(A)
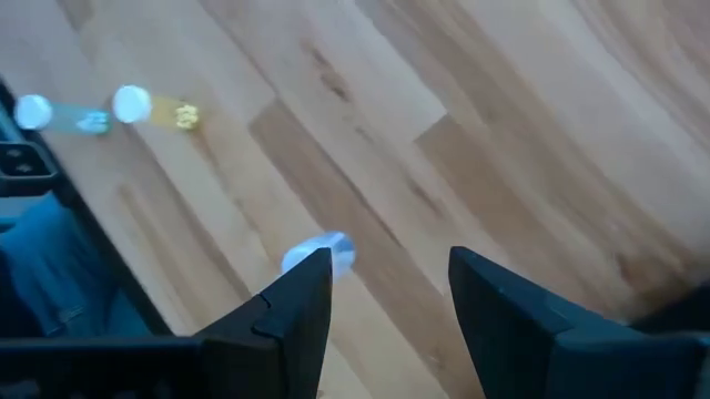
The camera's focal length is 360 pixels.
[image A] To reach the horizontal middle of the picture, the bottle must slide right.
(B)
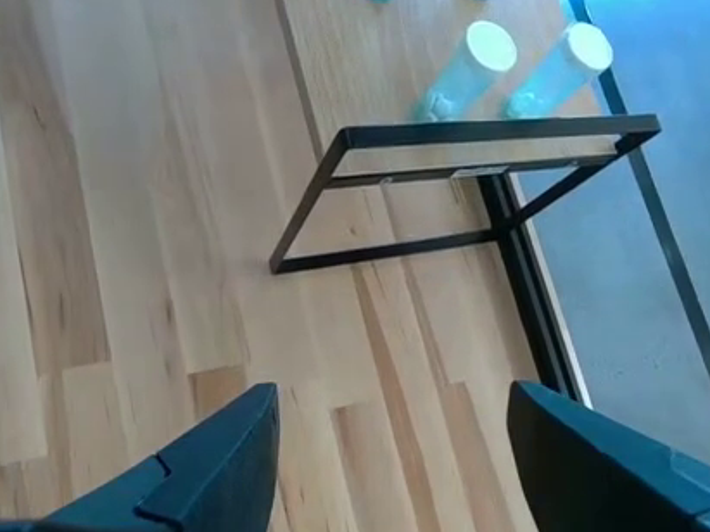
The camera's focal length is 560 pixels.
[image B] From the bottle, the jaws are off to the left as seen in the photo.
